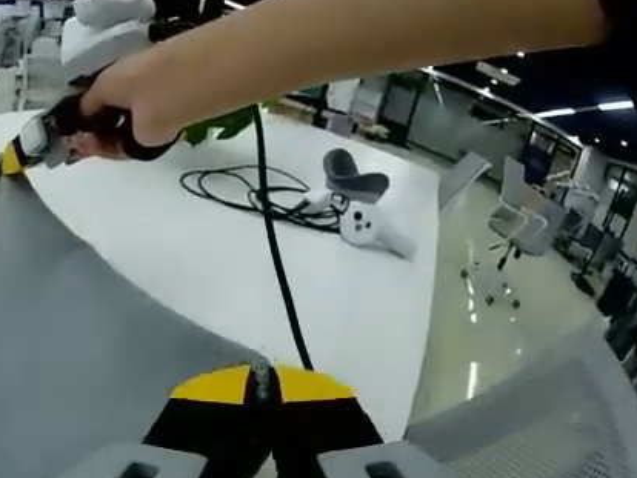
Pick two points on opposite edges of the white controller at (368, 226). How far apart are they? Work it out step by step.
Real span ≈ 11.5 cm
Endpoints: (340, 219), (406, 236)
Span in pixels = √((406 − 340)² + (236 − 219)²) = 68 px
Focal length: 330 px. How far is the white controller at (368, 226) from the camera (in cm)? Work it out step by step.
Depth = focal length × real span ÷ span in pixels = 330 × 11.5 ÷ 68 = 55.8 cm
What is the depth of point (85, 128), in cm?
20.9
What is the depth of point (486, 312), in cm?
202.1
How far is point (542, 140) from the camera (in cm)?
445.9
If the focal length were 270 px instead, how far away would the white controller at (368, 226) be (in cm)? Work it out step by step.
Depth = focal length × real span ÷ span in pixels = 270 × 11.5 ÷ 68 = 45.7 cm
